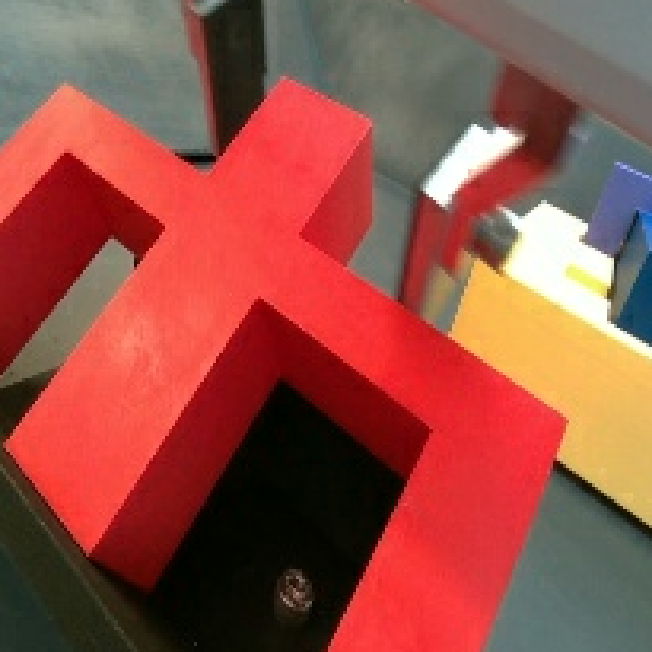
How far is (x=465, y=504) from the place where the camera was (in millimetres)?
88

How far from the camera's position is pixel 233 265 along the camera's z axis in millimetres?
114

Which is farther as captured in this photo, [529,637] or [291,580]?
[529,637]

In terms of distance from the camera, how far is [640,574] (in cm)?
20.2

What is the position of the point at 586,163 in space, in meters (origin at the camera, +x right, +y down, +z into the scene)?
(0.243, -0.114, 0.475)

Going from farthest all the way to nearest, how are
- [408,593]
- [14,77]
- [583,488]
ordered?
1. [14,77]
2. [583,488]
3. [408,593]

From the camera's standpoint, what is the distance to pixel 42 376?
0.500ft

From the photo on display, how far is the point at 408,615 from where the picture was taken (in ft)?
0.271

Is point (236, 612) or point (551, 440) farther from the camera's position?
point (236, 612)

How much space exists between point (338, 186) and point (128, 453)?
0.228 feet

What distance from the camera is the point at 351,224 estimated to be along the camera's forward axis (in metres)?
0.141

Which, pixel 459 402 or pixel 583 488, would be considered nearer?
pixel 459 402

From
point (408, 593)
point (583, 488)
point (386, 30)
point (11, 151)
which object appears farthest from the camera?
point (386, 30)

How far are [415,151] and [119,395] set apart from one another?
19.42 inches

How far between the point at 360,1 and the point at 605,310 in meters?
0.420

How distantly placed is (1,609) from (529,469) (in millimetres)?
116

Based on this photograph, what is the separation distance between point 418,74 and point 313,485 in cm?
46.7

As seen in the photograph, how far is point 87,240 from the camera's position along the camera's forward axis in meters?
0.155

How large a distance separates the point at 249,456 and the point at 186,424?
0.184ft

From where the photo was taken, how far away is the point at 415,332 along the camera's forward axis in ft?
0.337

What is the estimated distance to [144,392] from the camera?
0.103m

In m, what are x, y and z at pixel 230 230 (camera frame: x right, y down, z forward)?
(-0.023, -0.017, 0.118)

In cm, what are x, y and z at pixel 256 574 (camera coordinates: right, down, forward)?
(-1.9, 4.9, 13.2)
